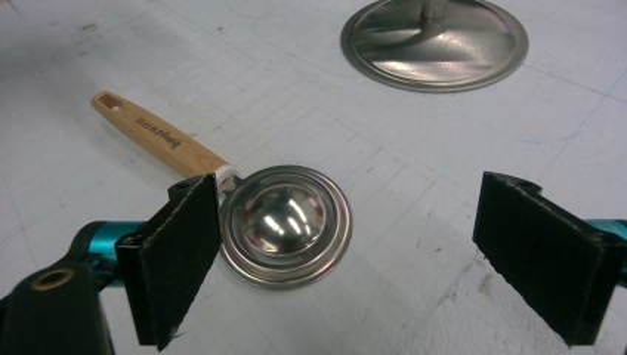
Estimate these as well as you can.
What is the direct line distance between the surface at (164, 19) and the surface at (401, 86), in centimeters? 26.6cm
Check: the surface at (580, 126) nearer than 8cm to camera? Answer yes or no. No
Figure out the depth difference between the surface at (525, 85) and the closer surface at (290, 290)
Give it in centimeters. 6.3cm
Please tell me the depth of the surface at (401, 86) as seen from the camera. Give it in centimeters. 22.7cm
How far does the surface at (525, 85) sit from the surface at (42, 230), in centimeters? 32.0cm
